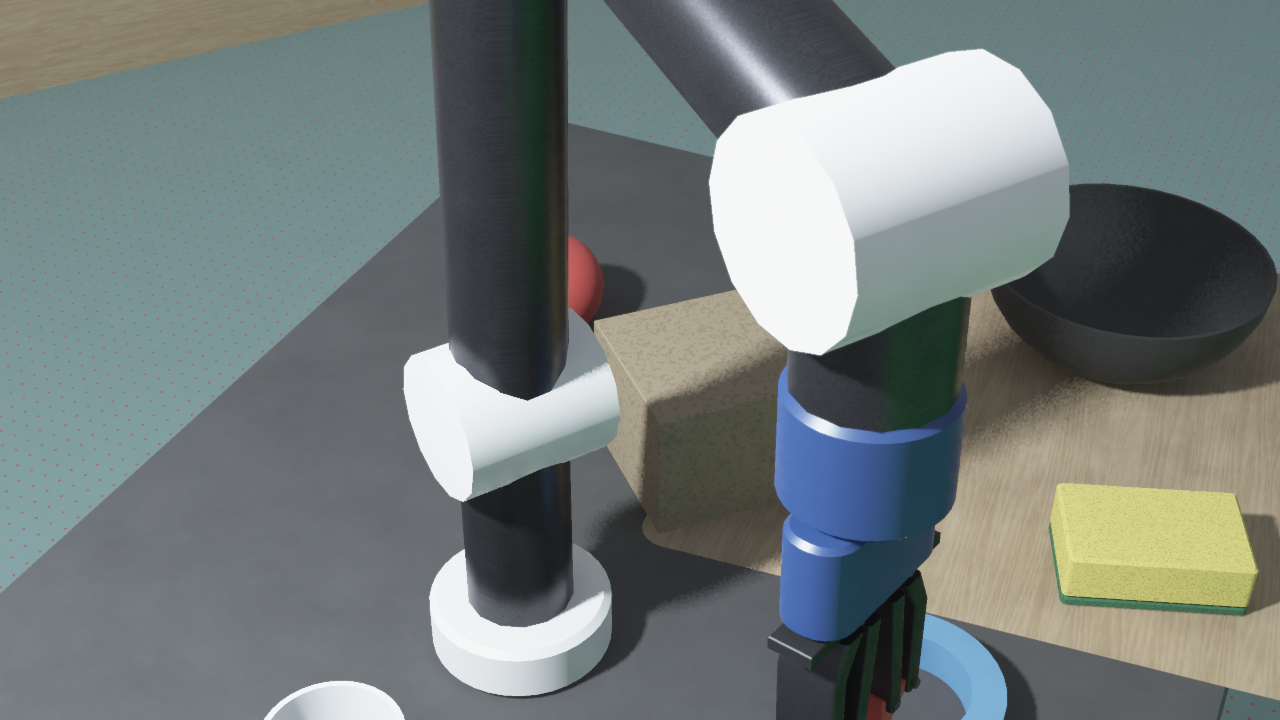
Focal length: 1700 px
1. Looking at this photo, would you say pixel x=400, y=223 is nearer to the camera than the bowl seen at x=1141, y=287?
No
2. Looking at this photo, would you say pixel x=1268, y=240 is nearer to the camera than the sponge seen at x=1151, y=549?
No
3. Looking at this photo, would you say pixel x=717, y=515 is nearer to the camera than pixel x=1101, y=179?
Yes
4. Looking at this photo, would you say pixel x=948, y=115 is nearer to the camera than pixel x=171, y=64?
Yes
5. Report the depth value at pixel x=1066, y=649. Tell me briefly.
Depth: 0.96 m.
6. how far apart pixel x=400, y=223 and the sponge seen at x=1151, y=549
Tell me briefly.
Around 2.11 m.
